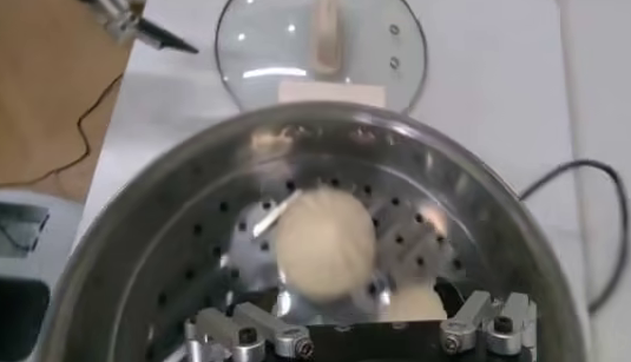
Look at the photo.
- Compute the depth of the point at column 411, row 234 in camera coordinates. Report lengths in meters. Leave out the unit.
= 0.302
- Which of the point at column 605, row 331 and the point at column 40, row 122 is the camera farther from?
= point at column 40, row 122
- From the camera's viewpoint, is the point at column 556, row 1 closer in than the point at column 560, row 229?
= nope
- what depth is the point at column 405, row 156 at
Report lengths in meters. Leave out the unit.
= 0.286
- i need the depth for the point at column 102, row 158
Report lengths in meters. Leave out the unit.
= 0.465
